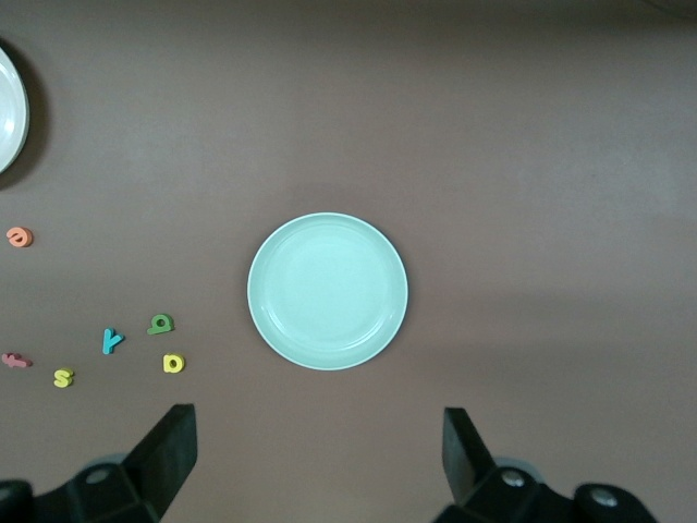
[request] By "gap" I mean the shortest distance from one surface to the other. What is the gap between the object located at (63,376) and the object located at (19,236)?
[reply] around 16.6 centimeters
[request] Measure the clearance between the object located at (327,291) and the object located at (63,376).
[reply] around 26.5 centimeters
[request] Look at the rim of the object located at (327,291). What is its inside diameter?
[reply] around 18.8 centimeters
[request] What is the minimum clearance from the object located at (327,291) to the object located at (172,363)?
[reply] around 11.6 centimeters
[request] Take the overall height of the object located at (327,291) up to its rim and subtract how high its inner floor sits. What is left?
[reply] around 1.6 centimeters
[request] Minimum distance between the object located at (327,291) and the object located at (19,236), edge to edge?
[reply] around 29.1 centimeters
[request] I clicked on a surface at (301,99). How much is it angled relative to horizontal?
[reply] around 0 deg
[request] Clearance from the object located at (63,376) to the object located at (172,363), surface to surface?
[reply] around 12.5 centimeters
